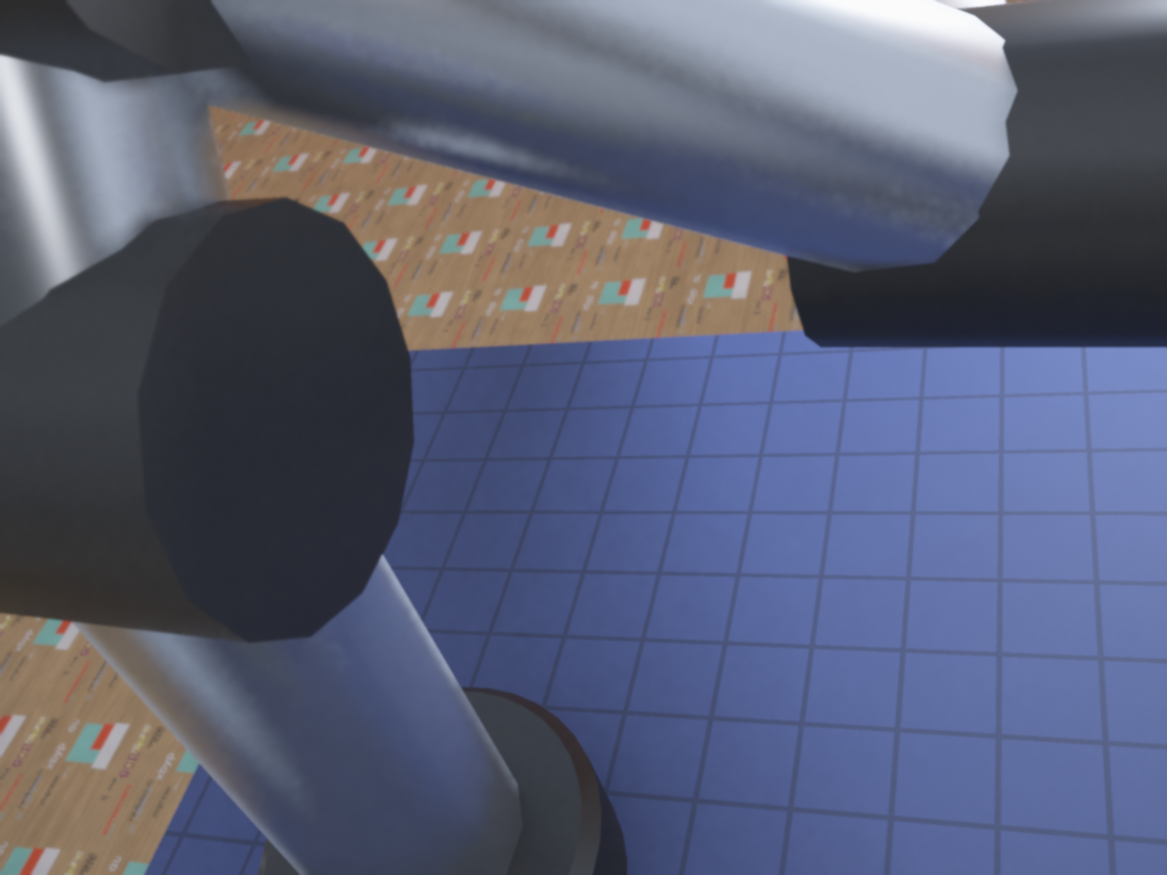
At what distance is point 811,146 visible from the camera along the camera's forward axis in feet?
0.688

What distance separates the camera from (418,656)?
0.254 meters

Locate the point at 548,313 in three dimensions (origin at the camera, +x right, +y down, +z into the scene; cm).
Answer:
(-5.7, -19.8, 194.7)

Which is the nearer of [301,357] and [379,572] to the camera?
[301,357]

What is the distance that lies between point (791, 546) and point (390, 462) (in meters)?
0.198

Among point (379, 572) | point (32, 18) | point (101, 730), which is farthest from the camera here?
point (101, 730)

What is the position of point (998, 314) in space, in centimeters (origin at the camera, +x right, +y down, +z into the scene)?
(8.2, -2.4, 24.0)

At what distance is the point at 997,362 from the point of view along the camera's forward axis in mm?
421

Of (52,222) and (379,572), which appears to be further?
(379,572)

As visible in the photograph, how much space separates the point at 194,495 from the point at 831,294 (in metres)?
0.134

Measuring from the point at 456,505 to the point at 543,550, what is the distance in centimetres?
4.5

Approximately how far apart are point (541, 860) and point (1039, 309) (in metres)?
0.171

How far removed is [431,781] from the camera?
262 millimetres

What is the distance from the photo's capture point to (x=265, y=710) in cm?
22.6

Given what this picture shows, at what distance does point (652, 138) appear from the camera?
0.202 m

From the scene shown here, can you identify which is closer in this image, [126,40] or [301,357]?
[126,40]

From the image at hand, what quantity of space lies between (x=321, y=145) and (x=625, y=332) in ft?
3.512

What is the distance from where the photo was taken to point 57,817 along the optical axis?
1.482 m

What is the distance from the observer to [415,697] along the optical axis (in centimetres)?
25.3

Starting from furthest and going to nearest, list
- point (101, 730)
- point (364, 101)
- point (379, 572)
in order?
point (101, 730) > point (379, 572) > point (364, 101)

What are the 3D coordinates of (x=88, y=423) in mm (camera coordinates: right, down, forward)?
(-68, -2, 166)

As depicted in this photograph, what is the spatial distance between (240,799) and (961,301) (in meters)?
0.179

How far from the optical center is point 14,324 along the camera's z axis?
17.6cm
